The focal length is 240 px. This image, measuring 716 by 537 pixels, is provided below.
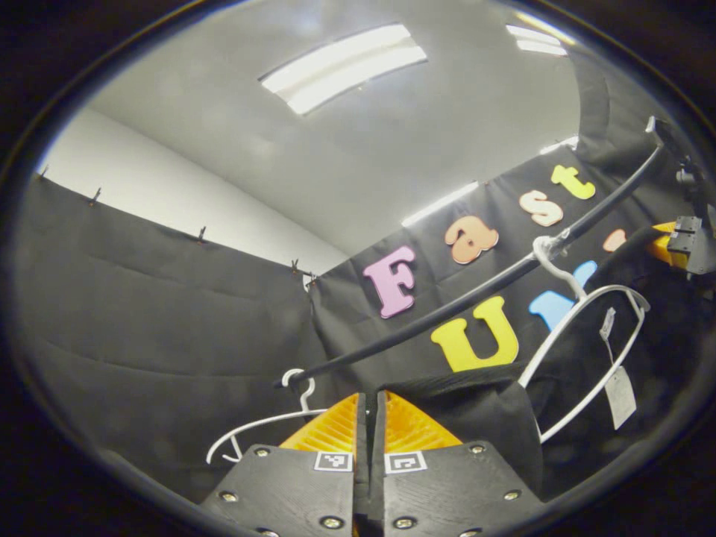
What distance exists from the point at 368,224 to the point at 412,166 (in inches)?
38.31

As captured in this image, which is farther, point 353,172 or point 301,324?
point 353,172

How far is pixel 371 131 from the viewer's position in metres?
1.741

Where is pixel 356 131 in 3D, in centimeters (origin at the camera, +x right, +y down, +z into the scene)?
(-2.9, -132.8, 173.2)

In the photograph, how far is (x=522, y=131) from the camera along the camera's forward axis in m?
1.525

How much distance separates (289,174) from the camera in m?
2.041

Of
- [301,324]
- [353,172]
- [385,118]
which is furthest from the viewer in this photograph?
[353,172]

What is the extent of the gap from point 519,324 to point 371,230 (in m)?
2.357

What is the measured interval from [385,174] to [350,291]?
1.533 metres

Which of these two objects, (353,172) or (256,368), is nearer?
(256,368)

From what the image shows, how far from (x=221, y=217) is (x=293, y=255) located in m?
0.751

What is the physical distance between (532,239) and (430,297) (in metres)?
0.516

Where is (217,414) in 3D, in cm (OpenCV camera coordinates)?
(-45.8, 52.4, 52.7)

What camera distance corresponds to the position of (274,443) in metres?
0.589

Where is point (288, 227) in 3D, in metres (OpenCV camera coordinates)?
(-0.711, -0.477, 2.322)

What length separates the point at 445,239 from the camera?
1.047 metres

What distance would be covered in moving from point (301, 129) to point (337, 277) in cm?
145.1

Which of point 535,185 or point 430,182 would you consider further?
point 430,182

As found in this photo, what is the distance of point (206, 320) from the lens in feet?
2.489

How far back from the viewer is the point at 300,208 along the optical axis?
2.450 meters

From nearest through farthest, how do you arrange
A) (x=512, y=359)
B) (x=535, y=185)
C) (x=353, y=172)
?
(x=512, y=359) → (x=535, y=185) → (x=353, y=172)

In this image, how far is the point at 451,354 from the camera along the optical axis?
79.4 centimetres

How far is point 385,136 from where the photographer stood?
1794 millimetres
